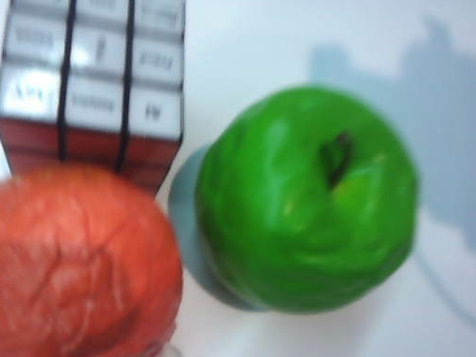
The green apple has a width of 75mm.
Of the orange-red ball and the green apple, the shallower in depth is the orange-red ball.
